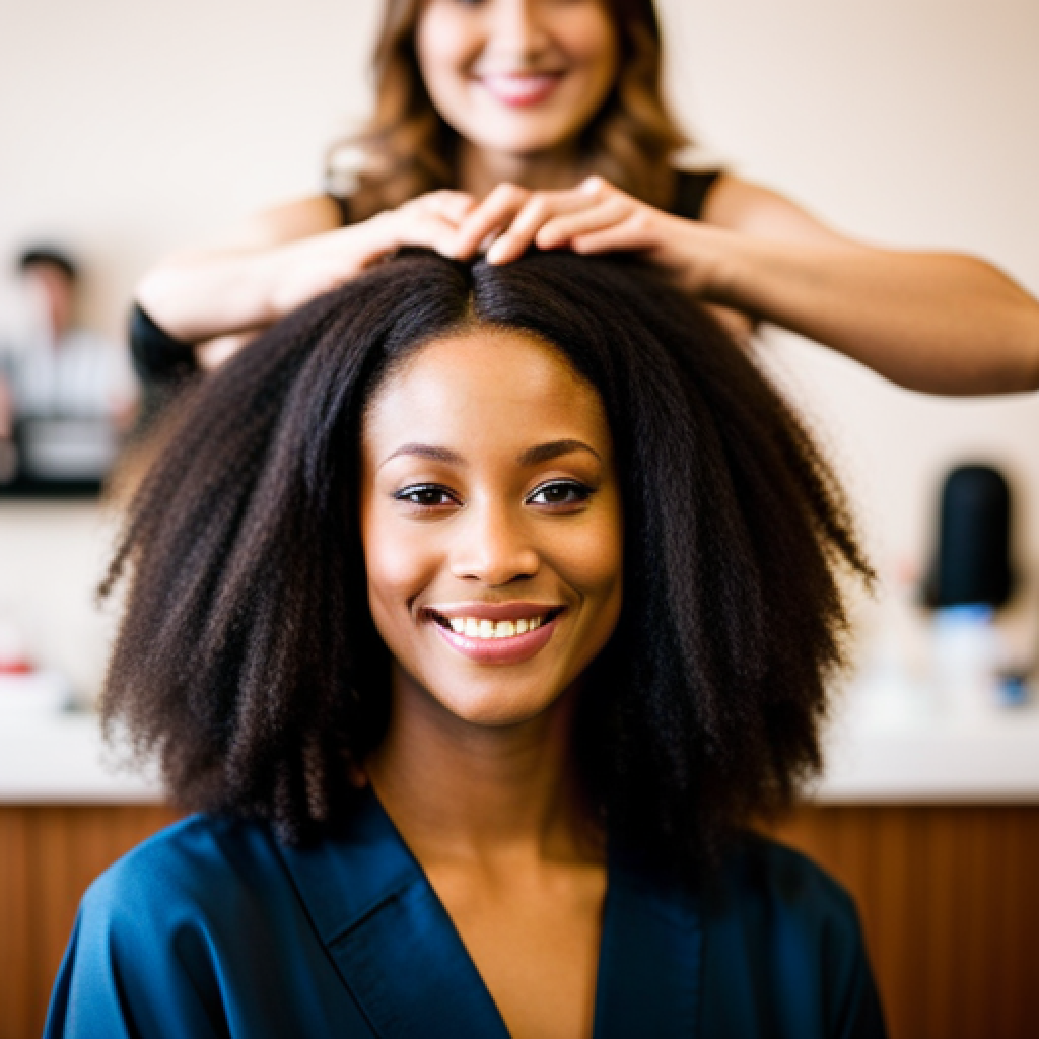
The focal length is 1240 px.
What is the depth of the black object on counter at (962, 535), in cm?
273.8
